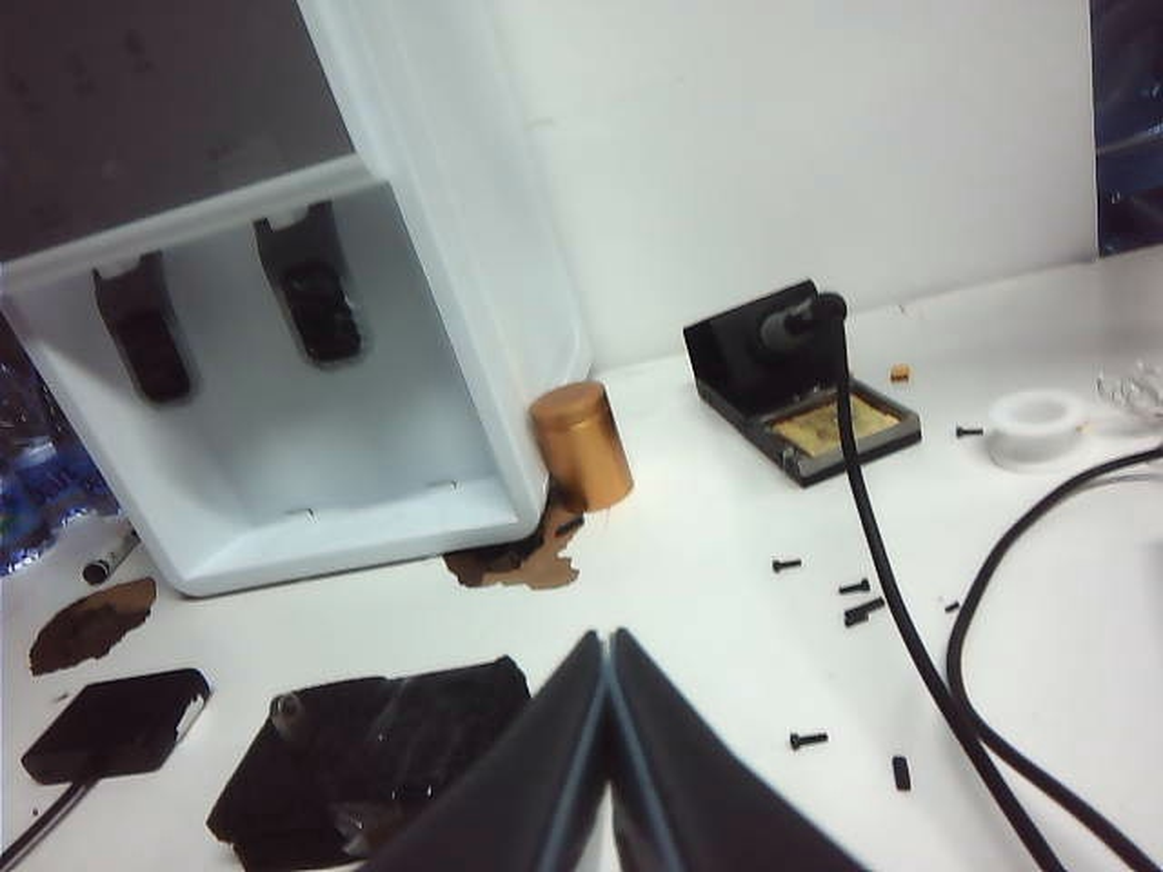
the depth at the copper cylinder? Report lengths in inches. 18.1 inches
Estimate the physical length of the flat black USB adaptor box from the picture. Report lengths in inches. 3.1 inches
